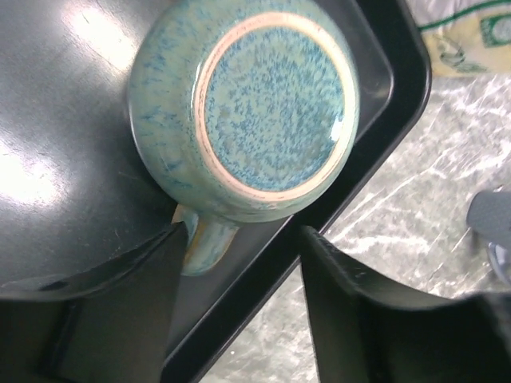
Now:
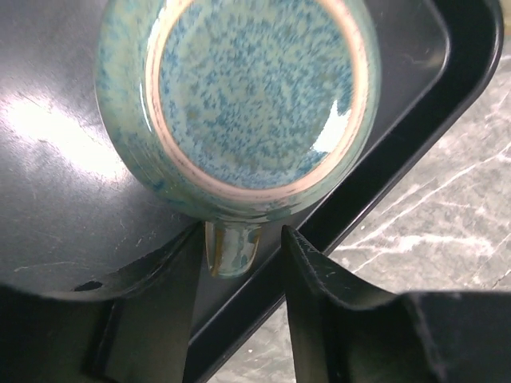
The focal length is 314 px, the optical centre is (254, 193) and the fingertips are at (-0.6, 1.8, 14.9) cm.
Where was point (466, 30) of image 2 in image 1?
[405, 70]
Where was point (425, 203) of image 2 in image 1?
[377, 209]
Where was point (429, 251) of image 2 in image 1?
[382, 251]
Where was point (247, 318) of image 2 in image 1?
[235, 319]
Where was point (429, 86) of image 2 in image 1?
[379, 112]
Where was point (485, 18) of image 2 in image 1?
[418, 62]
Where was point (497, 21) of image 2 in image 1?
[427, 65]
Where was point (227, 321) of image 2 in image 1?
[214, 324]
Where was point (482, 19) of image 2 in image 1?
[416, 62]
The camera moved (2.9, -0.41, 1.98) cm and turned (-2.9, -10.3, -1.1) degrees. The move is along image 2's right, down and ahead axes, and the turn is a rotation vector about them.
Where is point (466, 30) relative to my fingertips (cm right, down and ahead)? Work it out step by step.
Match in image 1: (405, 70)
Lens distortion: small
With the camera's turn undone = (405, 70) rotated by (2.9, 10.3, 1.1) degrees = (490, 40)
Shift in x = 490 - 466 = 24 px
Pixels from centre = 490 - 254 = 236 px
Depth = (focal length · move right - pixels from centre · move ahead) / shift = (314 · 2.9 - 236 · 1.98) / 24 = (910.6 - 467.28) / 24 = 443.32 / 24 = 18.5 cm
Right of the camera ≈ 12.7 cm
Down from the camera ≈ -9.8 cm
From the fingertips = (right, down, depth) - fingertips = (12.7, -9.8, 18.5) - (-0.6, 1.8, 14.9) = (13.3, -11.6, 3.6) cm
If I closed now, would that point be between the fingertips? no
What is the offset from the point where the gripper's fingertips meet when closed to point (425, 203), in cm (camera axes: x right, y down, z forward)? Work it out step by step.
Match in image 1: (377, 209)
Lens distortion: small
With the camera's turn undone = (377, 209) rotated by (2.9, 10.3, 1.1) degrees = (447, 197)
Shift in x = 447 - 425 = 22 px
Pixels from centre = 447 - 254 = 193 px
Depth = (focal length · move right - pixels from centre · move ahead) / shift = (314 · 2.9 - 193 · 1.98) / 22 = (910.6 - 382.14) / 22 = 528.46 / 22 = 24.0 cm
Right of the camera = (x - centre x) · depth / focal length = (425 - 254) · 24.0 / 314 = 13.1 cm
Down from the camera = (y - centre y) · depth / focal length = (203 - 193) · 24.0 / 314 = 0.8 cm
From the fingertips = (right, down, depth) - fingertips = (13.1, 0.8, 24.0) - (-0.6, 1.8, 14.9) = (13.7, -1.0, 9.1) cm
If I closed now, would that point be between the fingertips? no
